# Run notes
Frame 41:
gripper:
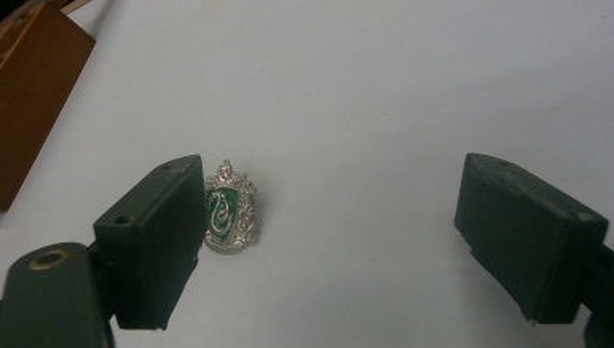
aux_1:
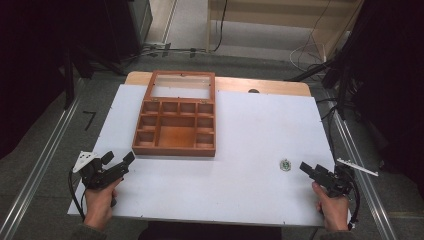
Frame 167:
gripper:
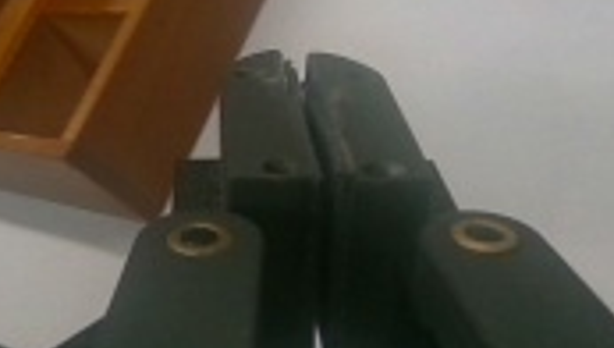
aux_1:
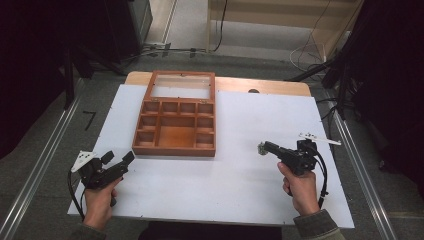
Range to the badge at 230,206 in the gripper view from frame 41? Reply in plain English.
Somewhere near 15.1 cm.

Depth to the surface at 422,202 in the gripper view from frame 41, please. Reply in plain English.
The camera is 12.6 cm from the surface at 422,202 in the gripper view from frame 41.

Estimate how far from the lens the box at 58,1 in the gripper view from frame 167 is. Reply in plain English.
About 29.2 cm.

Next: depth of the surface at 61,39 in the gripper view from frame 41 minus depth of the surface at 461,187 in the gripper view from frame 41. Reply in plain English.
About 23.5 cm.

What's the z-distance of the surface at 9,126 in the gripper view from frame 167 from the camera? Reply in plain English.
28.9 cm from the camera.

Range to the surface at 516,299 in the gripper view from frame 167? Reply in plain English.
That's 7.0 cm.

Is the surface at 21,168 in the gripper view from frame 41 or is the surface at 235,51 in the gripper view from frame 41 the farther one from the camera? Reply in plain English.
The surface at 21,168 in the gripper view from frame 41.

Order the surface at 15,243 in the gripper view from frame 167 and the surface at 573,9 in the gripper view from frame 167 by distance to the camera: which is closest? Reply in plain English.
I'd say the surface at 573,9 in the gripper view from frame 167.

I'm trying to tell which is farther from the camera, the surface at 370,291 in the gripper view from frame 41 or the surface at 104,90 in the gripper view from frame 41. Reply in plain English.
It's the surface at 104,90 in the gripper view from frame 41.

